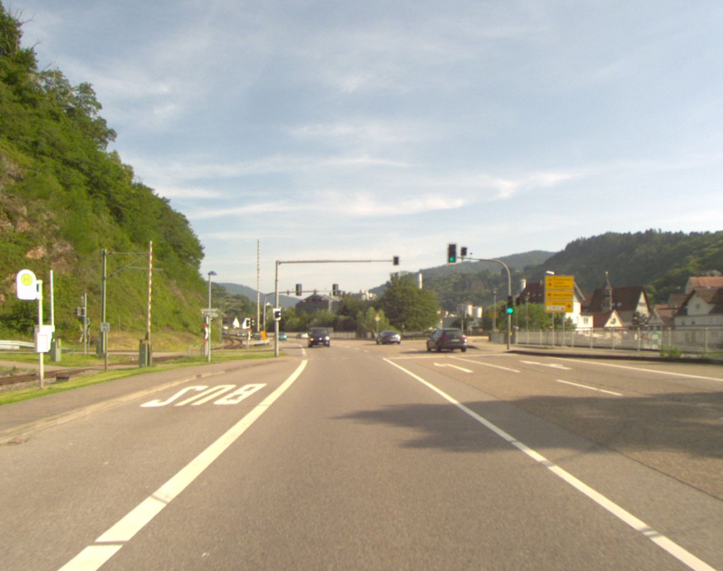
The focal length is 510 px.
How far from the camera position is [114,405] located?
1111cm

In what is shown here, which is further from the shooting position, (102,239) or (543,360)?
(102,239)

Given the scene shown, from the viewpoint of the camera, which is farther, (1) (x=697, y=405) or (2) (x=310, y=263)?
(2) (x=310, y=263)

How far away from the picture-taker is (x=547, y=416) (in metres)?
8.90

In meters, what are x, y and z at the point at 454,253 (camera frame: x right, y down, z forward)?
(5.80, -1.84, 32.26)

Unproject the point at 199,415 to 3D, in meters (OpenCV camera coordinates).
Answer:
(-3.34, 2.69, 10.21)

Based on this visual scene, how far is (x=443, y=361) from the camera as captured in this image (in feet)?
75.2

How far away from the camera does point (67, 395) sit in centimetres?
1316

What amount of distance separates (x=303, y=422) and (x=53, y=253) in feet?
178

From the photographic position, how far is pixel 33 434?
8.24 m

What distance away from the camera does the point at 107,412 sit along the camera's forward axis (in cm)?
1080

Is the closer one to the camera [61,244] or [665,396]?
[665,396]

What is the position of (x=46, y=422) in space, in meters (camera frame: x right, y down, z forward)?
(-5.83, 2.54, 9.11)

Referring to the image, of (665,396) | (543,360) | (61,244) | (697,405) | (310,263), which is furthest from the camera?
(61,244)

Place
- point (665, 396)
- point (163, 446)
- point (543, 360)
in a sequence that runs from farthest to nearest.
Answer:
point (543, 360) > point (665, 396) > point (163, 446)

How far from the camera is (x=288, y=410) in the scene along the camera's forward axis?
34.4ft

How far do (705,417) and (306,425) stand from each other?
674cm

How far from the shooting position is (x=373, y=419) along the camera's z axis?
9.05 metres

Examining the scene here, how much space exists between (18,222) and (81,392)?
159 feet

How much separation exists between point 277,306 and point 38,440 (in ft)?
76.6

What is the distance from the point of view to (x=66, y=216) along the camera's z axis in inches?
2283

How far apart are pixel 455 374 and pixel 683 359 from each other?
8710mm

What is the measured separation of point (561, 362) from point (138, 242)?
71660 mm
